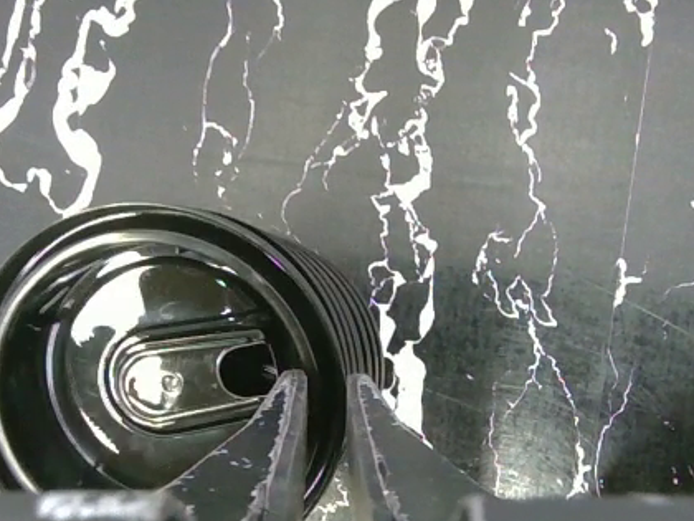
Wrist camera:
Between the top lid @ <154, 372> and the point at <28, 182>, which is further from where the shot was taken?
The point at <28, 182> sits farther back.

